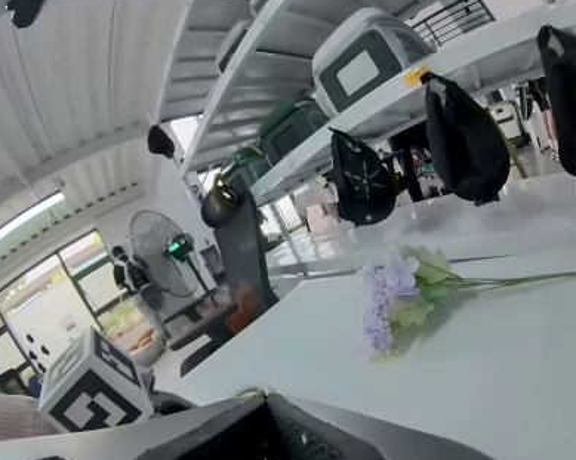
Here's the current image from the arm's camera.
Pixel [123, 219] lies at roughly 366.9 cm from the camera.
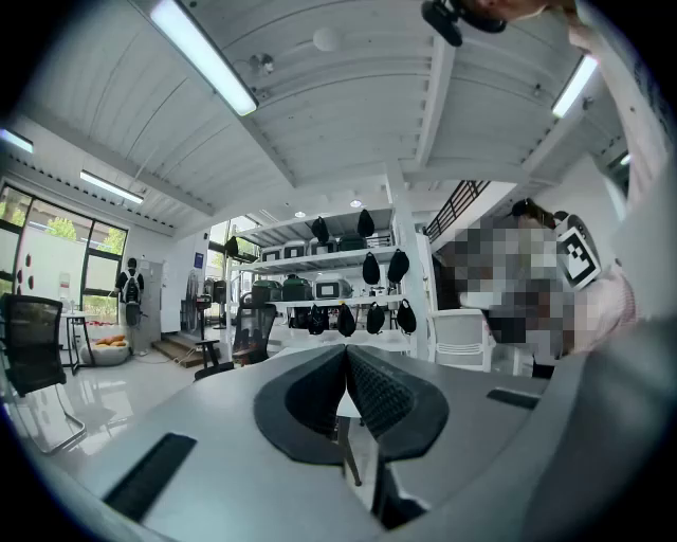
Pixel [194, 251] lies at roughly 362.1 cm from the camera.
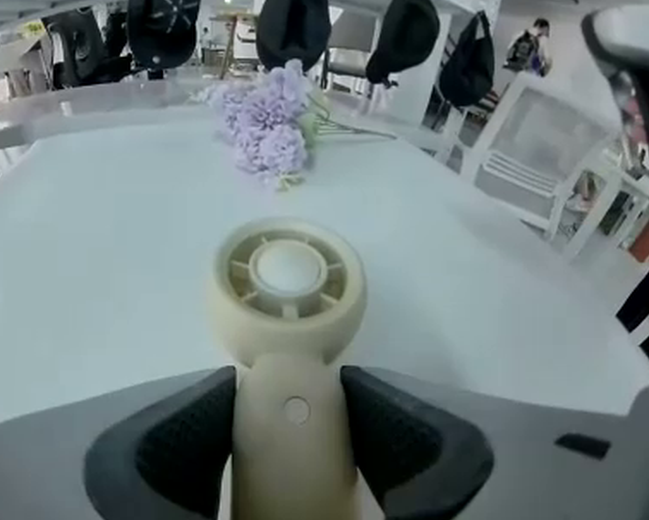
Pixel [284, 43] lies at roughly 38.9 cm from the camera.
